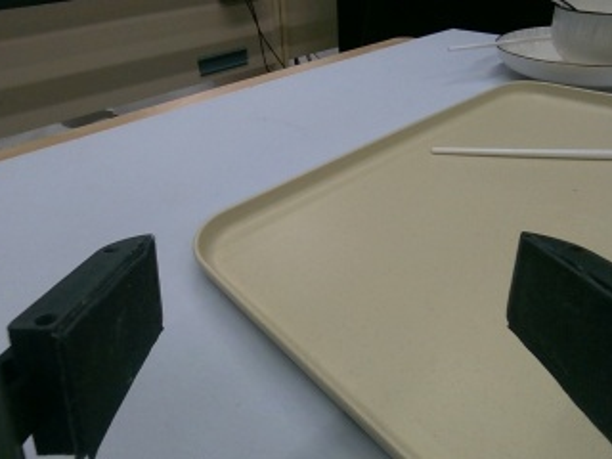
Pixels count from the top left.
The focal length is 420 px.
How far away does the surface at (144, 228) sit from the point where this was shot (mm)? 258 millimetres.
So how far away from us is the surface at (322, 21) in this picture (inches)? 64.6 inches.
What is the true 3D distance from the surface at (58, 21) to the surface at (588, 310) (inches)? 55.9 inches.
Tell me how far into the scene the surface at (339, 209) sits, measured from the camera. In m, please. 0.262 metres.
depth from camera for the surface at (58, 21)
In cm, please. 112.7 centimetres.
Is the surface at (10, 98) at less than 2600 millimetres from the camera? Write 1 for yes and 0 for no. 1
